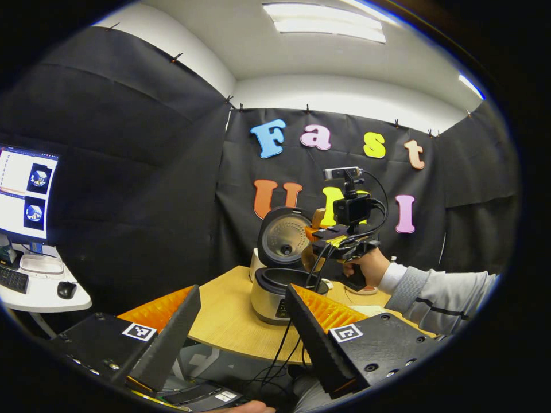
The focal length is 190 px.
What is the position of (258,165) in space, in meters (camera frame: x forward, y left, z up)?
(1.245, 0.113, 0.325)

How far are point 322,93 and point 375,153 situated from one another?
105.1 centimetres

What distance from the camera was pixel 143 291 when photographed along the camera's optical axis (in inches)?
26.59

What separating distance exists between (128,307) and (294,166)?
4.632ft

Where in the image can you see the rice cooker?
(283,287)

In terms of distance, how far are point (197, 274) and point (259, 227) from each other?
545 mm

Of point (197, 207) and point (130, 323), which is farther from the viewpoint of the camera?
point (197, 207)

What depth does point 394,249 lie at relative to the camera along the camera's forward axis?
101.1 centimetres

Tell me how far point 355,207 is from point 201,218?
101.3 centimetres

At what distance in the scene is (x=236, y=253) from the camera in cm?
116.6

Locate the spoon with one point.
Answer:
(311, 255)

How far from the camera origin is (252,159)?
49.41 inches

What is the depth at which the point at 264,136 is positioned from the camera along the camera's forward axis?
4.156 ft

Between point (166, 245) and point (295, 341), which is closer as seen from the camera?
point (295, 341)

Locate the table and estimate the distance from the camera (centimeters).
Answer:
(228, 321), 41.9 centimeters

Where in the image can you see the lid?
[284,237]

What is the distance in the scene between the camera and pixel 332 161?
1.18 meters

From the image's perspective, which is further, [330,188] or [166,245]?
[330,188]

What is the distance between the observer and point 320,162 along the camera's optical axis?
119.0cm

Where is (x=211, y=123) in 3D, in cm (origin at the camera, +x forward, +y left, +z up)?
(107.4, 41.5, 64.7)

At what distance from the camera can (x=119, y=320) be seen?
5.1 centimetres
